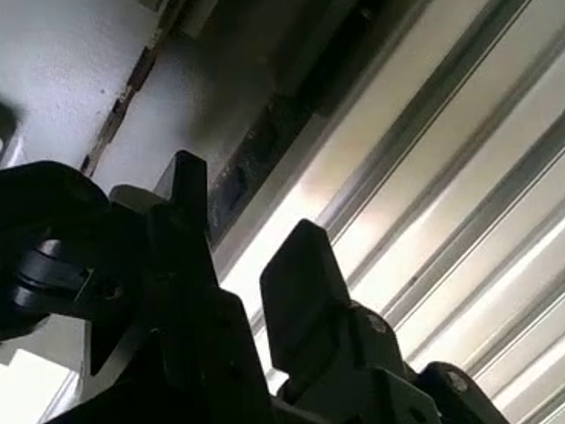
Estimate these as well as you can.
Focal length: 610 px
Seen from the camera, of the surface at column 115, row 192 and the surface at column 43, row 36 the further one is the surface at column 43, row 36.
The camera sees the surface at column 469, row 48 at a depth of 6.7 in.
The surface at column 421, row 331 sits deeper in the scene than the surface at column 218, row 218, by 2.0 in.
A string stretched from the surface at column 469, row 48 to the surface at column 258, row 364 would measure 4.8 in.
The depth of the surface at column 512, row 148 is 7.3 in.
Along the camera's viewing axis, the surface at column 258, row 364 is 3.3 in out.
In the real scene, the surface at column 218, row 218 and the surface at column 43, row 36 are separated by 2.6 in, point to point.
